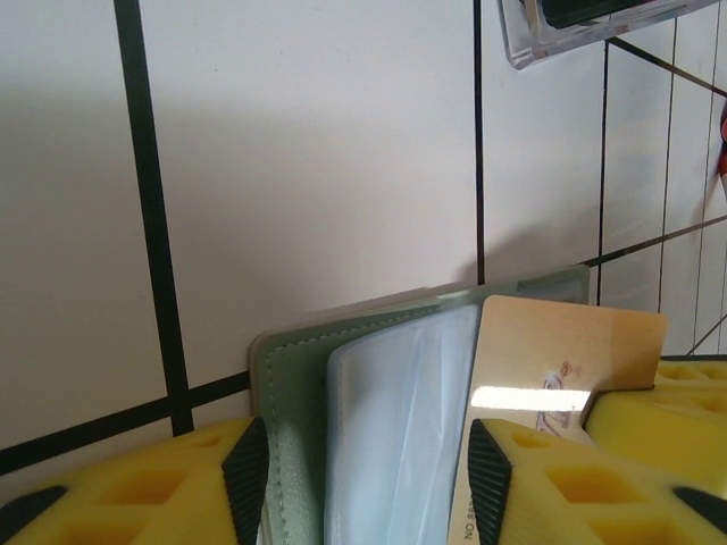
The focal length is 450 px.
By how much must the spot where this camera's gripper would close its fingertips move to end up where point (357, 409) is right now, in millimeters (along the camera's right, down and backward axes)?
(-2, -2, -15)

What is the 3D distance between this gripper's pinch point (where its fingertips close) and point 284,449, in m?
0.021

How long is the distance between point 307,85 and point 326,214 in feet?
0.092

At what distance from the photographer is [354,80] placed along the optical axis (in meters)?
0.106

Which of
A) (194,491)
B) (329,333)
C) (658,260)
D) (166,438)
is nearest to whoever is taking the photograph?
(194,491)

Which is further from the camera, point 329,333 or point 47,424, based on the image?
point 329,333

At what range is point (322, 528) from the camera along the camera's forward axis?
0.110 metres

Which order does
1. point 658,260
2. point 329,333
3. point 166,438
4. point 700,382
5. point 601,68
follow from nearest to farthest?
point 166,438, point 329,333, point 700,382, point 601,68, point 658,260

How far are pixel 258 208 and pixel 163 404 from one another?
0.137 feet

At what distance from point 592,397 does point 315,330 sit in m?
0.090

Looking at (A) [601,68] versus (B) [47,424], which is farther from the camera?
(A) [601,68]

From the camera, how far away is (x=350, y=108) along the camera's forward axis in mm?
105

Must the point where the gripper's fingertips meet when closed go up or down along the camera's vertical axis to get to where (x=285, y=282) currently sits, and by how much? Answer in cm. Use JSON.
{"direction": "up", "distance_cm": 3.3}

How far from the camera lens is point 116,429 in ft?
0.255

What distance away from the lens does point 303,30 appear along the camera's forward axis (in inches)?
3.75

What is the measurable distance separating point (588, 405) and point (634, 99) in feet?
0.561

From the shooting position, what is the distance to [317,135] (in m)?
0.100

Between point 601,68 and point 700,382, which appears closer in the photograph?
point 700,382

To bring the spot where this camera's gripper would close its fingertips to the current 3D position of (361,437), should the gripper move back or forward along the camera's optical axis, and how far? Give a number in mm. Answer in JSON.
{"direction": "forward", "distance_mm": 17}

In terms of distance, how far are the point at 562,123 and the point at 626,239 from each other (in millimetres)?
94

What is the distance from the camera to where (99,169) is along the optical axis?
72 mm

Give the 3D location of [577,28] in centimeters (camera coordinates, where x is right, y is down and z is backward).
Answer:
(7.2, -8.2, -14.8)

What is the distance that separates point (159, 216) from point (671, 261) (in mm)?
326

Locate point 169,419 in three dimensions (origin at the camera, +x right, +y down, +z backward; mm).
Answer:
(-36, 27, -84)

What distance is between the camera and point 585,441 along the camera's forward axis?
0.455 ft

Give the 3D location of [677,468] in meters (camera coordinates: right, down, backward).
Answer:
(0.084, 0.051, -0.118)

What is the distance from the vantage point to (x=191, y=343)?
0.085 m
